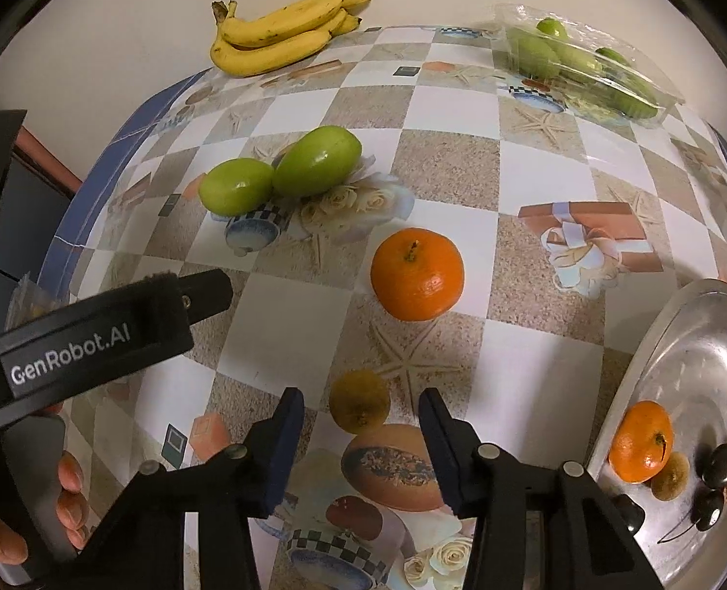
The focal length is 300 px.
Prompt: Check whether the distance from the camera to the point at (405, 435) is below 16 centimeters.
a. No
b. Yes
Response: b.

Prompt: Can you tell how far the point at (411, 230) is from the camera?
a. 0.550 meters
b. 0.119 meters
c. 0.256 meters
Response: b.

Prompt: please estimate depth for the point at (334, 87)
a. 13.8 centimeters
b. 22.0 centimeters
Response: b.

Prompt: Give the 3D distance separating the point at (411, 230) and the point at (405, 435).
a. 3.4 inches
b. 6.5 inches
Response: a.

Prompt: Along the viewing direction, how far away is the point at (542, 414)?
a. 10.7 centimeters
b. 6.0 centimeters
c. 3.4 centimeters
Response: a.

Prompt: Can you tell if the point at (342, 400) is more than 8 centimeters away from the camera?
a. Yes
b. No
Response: a.

